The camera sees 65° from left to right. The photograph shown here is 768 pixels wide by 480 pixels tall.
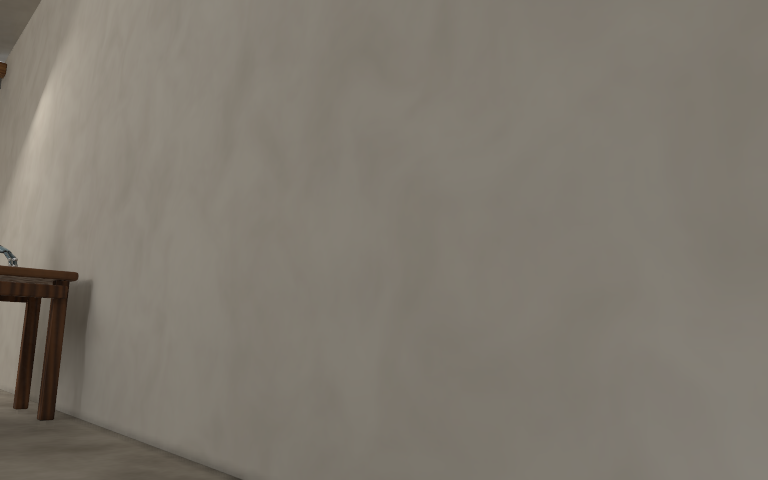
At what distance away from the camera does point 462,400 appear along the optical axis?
127.3 centimetres

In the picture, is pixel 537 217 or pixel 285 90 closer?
pixel 537 217

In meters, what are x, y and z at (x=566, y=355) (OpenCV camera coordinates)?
(0.334, 0.212, 1.105)

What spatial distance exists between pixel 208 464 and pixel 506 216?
4.731ft

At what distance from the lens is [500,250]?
1.250 m

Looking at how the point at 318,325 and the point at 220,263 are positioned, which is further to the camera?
the point at 220,263

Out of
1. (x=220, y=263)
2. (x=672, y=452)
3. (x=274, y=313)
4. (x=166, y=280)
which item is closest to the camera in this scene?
(x=672, y=452)

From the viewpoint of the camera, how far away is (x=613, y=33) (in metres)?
1.119

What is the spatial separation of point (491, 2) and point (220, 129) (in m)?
1.332

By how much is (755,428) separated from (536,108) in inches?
27.04

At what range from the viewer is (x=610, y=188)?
3.552 ft

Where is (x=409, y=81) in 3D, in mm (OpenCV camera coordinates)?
(65, -405, 1539)

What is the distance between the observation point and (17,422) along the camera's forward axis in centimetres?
302.9

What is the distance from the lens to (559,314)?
3.696ft

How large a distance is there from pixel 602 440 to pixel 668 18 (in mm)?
736

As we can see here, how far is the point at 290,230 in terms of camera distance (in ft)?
6.143

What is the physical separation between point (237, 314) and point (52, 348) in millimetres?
1705

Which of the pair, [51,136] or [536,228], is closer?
[536,228]

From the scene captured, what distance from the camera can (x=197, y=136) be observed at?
2515 millimetres

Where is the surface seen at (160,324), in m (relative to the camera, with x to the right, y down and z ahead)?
(-0.944, 0.357, 2.547)

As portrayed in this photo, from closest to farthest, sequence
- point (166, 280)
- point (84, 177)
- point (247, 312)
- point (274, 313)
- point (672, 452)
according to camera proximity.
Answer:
point (672, 452) → point (274, 313) → point (247, 312) → point (166, 280) → point (84, 177)

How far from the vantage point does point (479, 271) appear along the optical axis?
4.214 feet

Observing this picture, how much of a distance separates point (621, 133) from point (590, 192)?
0.117 metres
